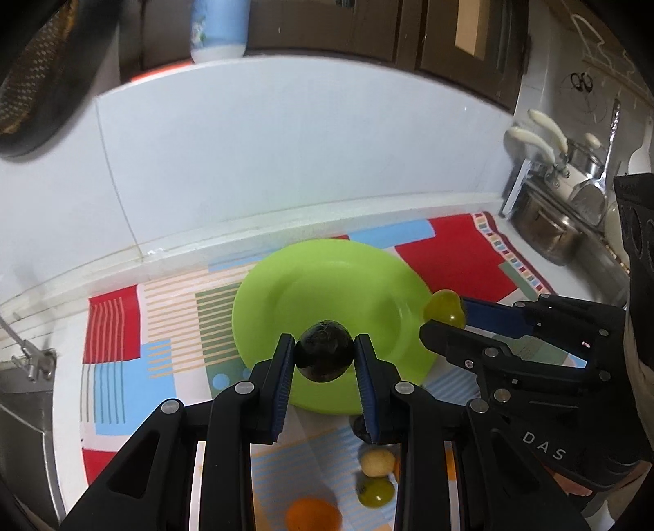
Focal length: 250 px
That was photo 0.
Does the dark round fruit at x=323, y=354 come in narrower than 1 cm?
nope
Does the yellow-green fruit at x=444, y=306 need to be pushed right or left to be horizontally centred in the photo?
left
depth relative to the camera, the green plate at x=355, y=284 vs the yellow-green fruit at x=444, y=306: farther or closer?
farther
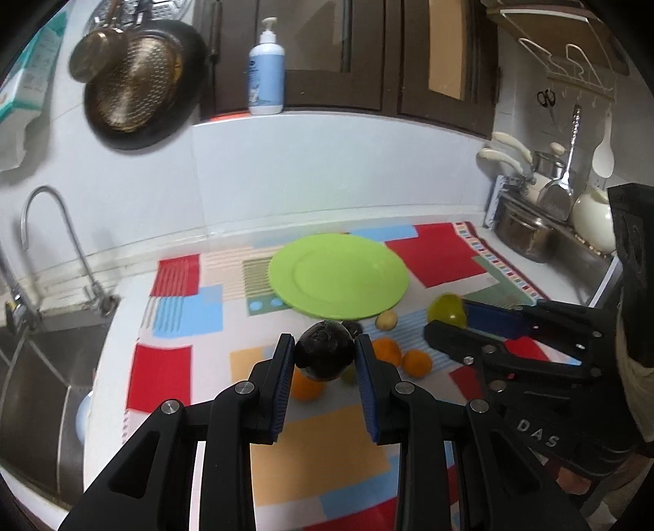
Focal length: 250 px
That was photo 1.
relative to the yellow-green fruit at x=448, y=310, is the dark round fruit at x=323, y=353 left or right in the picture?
left
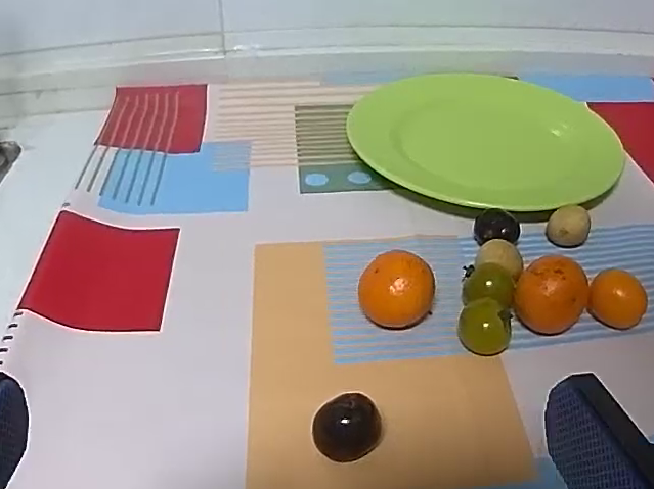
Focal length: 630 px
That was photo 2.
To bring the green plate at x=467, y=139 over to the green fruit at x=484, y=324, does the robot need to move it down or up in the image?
down
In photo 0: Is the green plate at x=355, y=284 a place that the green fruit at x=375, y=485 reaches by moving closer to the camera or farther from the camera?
farther
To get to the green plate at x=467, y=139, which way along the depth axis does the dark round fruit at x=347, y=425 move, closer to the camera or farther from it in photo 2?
farther
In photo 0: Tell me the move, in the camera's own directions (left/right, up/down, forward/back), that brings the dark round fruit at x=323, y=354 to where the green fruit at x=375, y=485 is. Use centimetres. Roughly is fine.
4 cm right, 12 cm down, 3 cm forward
